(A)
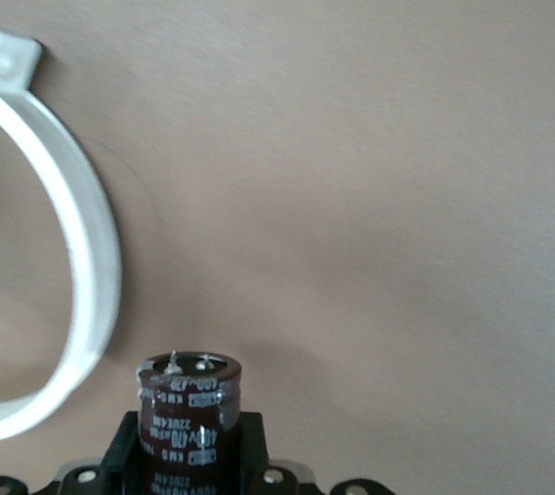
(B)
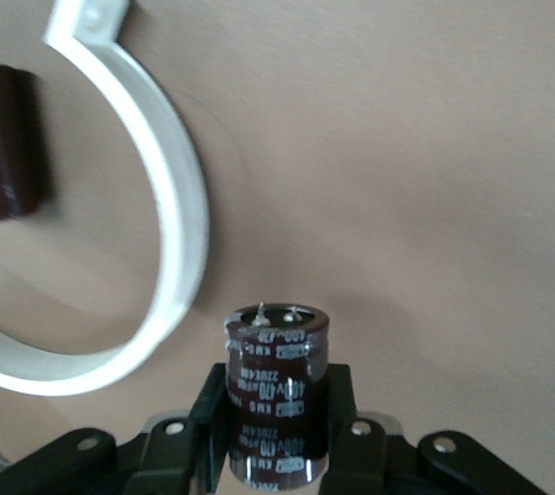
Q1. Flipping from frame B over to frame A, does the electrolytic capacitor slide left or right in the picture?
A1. Left.

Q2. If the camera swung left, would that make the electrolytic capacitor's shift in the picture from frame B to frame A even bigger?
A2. No.

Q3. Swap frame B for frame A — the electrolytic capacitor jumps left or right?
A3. Left.

